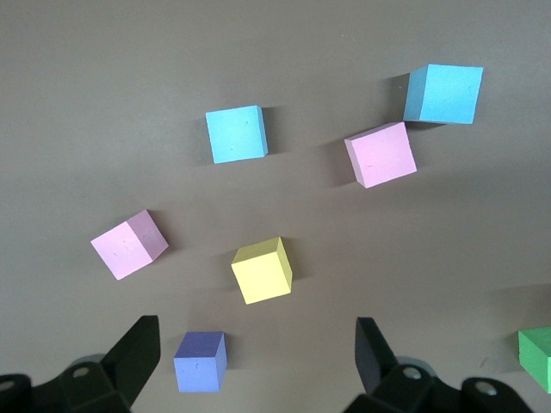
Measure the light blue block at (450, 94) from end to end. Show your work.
Actual size ≈ 7.5 cm
Edges: (408, 91), (477, 96)
Size in the image = √((477 − 408)² + (96 − 91)²) = 69 px
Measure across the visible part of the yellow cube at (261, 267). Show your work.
Actual size ≈ 7.6 cm
Edges: (254, 244), (270, 297)
Size in the image = √((270 − 254)² + (297 − 244)²) = 55 px
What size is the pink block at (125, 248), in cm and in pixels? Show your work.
Actual size ≈ 7.9 cm
Edges: (104, 261), (157, 230)
Size in the image = √((157 − 104)² + (261 − 230)²) = 61 px
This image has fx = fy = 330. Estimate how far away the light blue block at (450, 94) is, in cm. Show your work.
Distance = focal length × actual size ÷ size in the image = 330 × 7.5 ÷ 69 = 35.9 cm
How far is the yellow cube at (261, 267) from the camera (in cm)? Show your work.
Distance = focal length × actual size ÷ size in the image = 330 × 7.6 ÷ 55 = 45.6 cm
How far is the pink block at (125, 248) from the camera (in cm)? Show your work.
Distance = focal length × actual size ÷ size in the image = 330 × 7.9 ÷ 61 = 42.7 cm
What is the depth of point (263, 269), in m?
0.427
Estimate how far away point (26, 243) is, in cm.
50.1
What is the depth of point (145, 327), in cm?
13.7
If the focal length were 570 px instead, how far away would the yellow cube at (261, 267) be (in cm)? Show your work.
Distance = focal length × actual size ÷ size in the image = 570 × 7.6 ÷ 55 = 78.8 cm
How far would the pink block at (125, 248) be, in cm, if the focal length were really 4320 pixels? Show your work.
Distance = focal length × actual size ÷ size in the image = 4320 × 7.9 ÷ 61 = 559.5 cm
